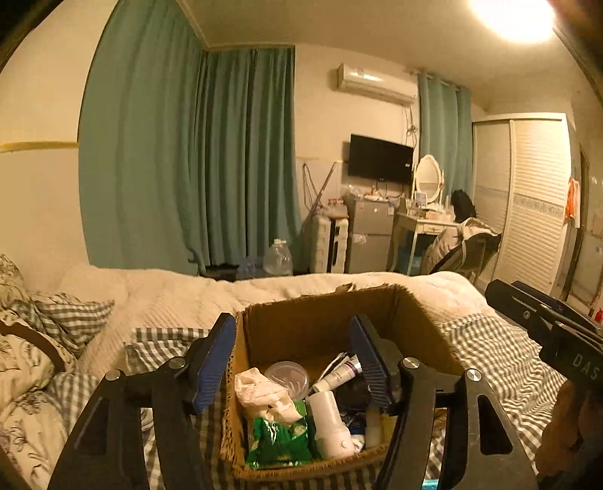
Compare the depth of the spot at 164,247 and the spot at 219,216. Which is farther?

spot at 219,216

Depth estimate for the spot at 103,323, please. Use metres.

0.38

How much farther off is the spot at 274,95 than the spot at 149,176, in metres?

0.72

Which of the spot at 424,151 and the spot at 182,140 is the camera farther from?

spot at 424,151

Straight-line distance, the spot at 424,151 to the spot at 164,247, in metres?

2.61

What distance is there between the spot at 274,95 and the spot at 219,216, in metres?

1.35

